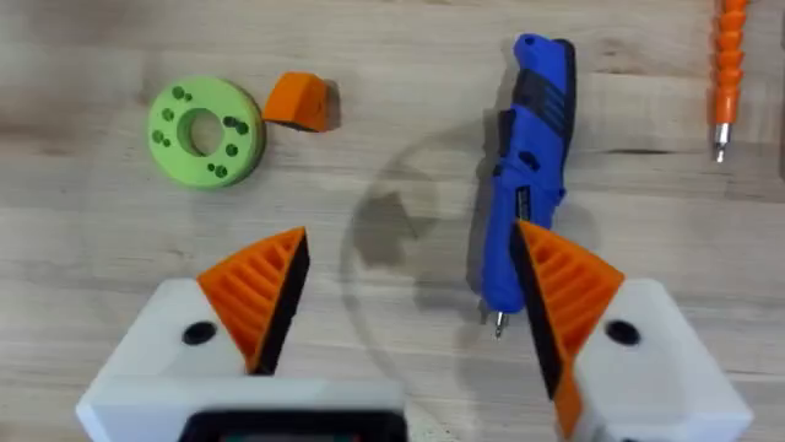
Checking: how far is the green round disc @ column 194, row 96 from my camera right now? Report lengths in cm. 34.7 cm
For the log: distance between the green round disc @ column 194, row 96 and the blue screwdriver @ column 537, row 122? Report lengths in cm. 26.0 cm
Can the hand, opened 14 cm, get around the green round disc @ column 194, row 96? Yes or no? yes
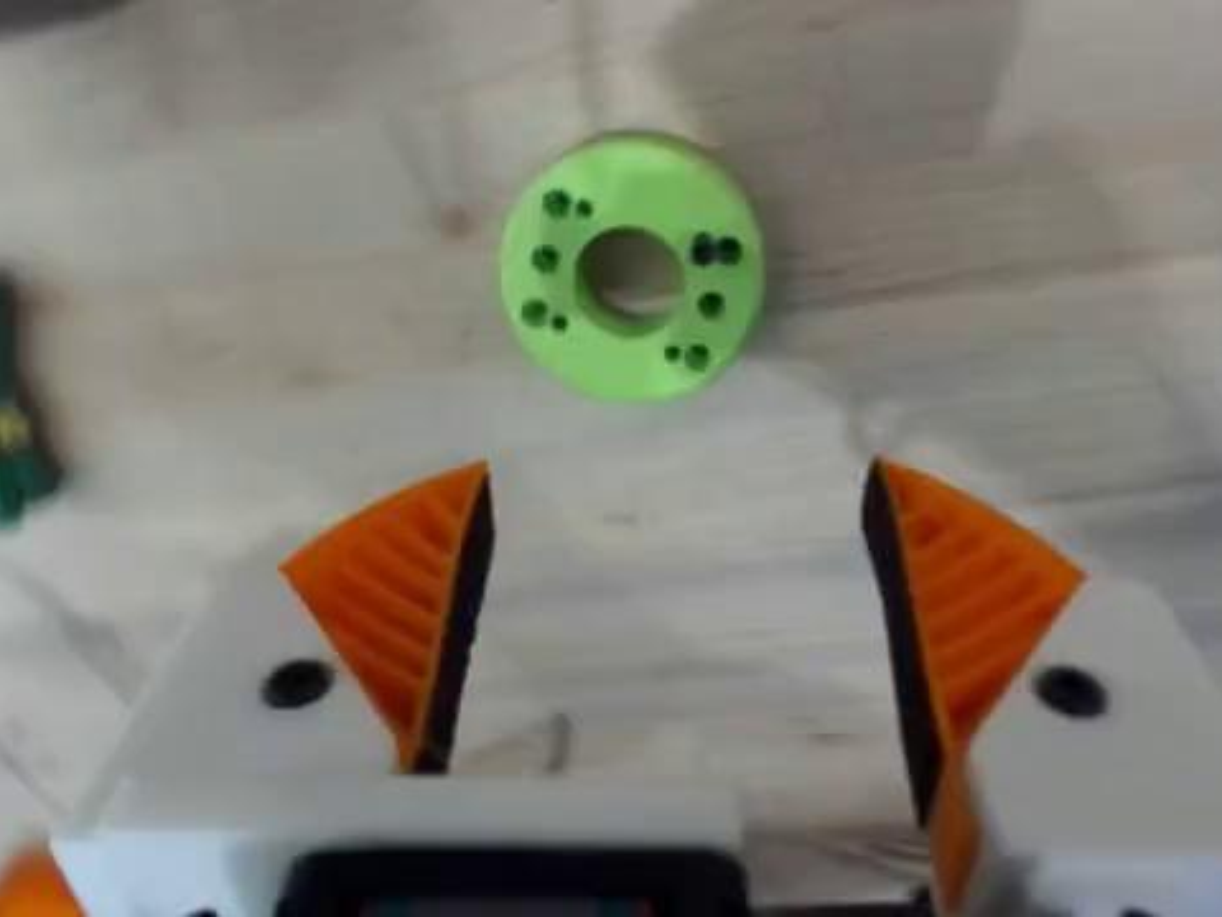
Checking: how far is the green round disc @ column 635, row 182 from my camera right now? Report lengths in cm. 29.2 cm
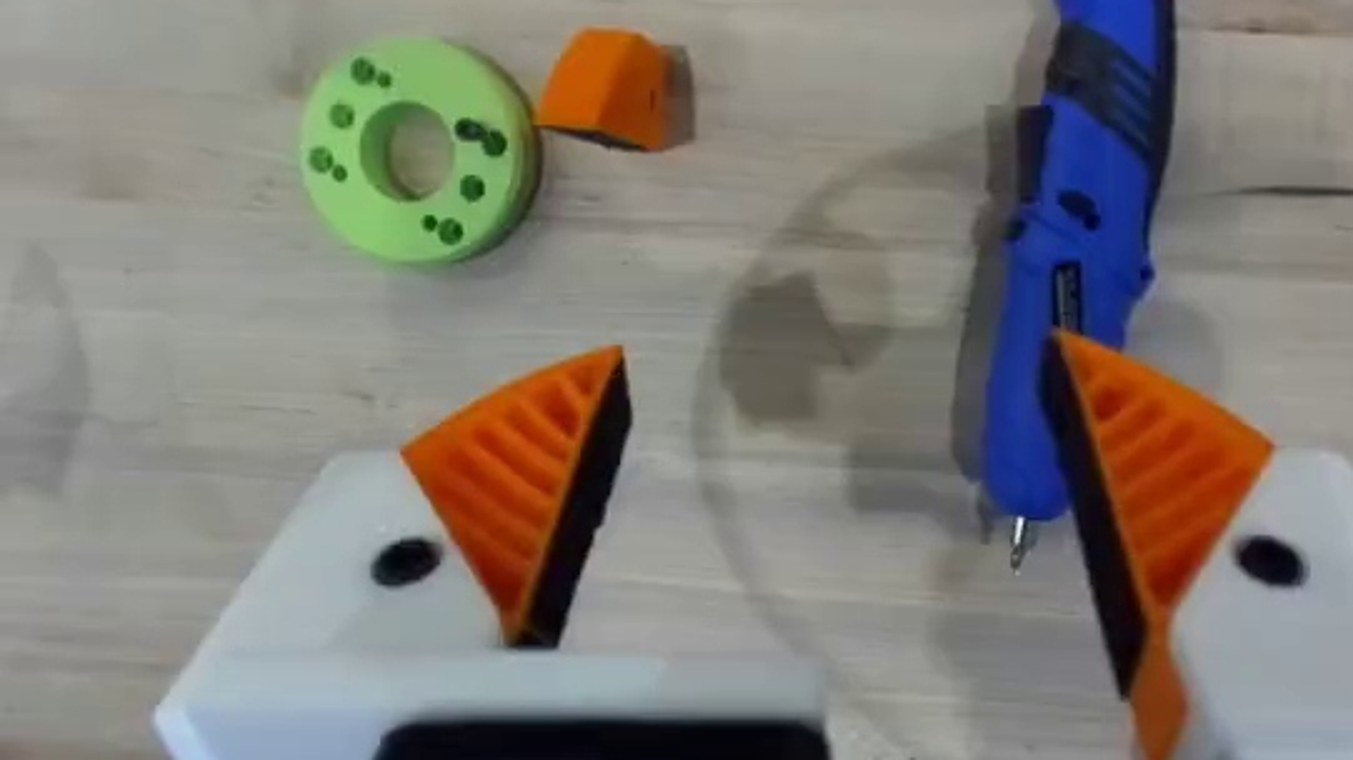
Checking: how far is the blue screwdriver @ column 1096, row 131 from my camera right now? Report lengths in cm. 31.7 cm
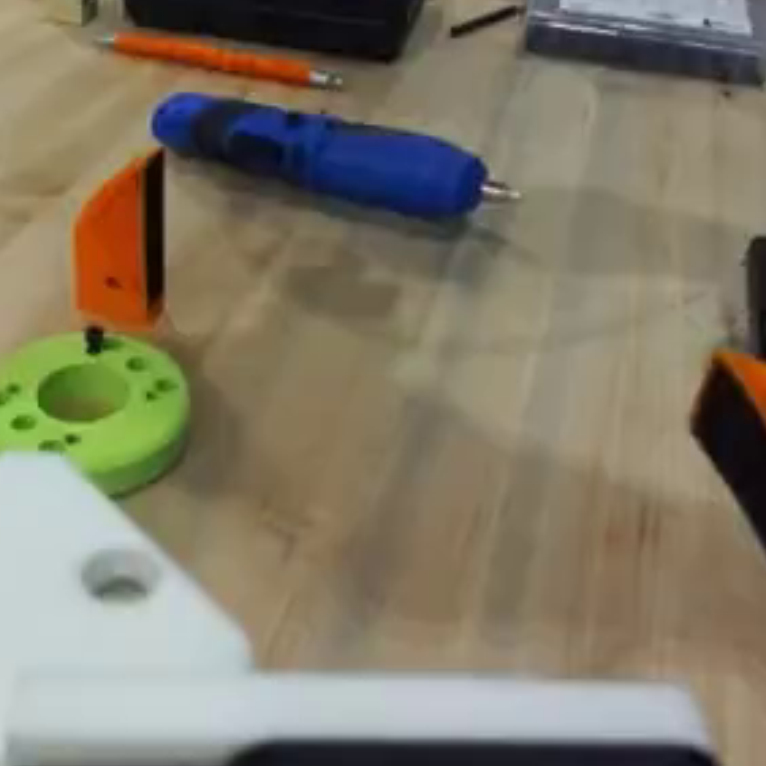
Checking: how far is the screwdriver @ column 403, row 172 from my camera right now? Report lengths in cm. 55.1 cm
